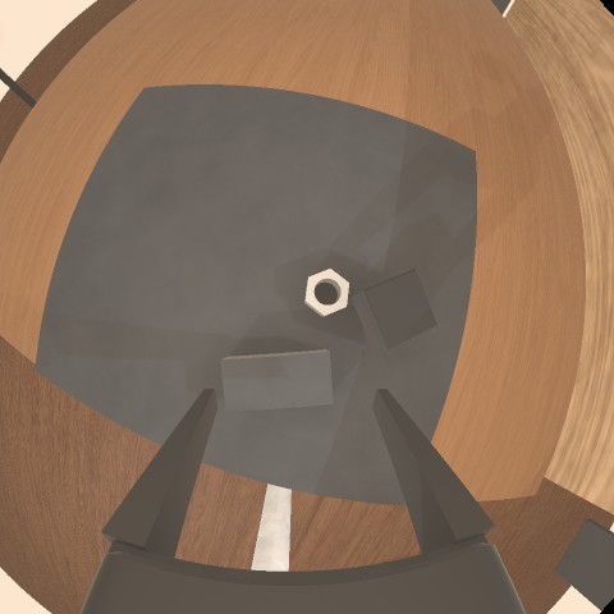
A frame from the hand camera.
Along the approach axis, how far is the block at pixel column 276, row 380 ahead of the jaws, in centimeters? Approx. 3.9 centimeters
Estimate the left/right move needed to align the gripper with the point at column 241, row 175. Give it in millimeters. Left 49 millimeters
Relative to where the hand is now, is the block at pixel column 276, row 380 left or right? Left
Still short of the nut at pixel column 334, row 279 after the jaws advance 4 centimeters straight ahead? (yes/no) Yes
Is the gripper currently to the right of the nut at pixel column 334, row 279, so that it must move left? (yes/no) No
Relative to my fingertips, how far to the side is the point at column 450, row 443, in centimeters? Right 15.4 centimeters
